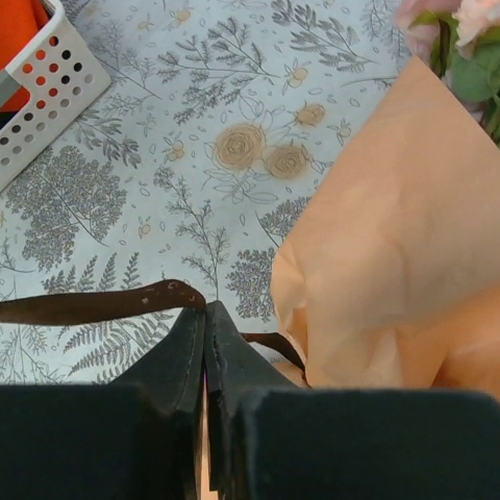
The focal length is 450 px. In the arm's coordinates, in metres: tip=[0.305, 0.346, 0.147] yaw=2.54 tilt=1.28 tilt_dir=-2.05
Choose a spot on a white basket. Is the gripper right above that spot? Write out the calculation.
White basket: pixel (44, 99)
Where the gripper would land: (294, 367)
Offset right in the image ≈ -0.182 m
Offset up in the image ≈ 0.221 m
Image right, in the arm's axes = (cos(yaw), sin(yaw)) = (cos(2.54), sin(2.54)) = (-0.824, 0.566)
Image up, in the arm's axes = (-sin(yaw), cos(yaw)) = (-0.566, -0.824)
Move = offset right × image right + offset up × image up = -0.182 × (-0.824, 0.566) + 0.221 × (-0.566, -0.824) = (0.025, -0.285) m
Goal = tip + move = (0.305, 0.346) + (0.025, -0.285) = (0.330, 0.061) m
Length of the move = √(0.025² + (-0.285)²) = 0.286 m
Lined up (within 0.02 m)? 0.286 ≥ 0.02, so no
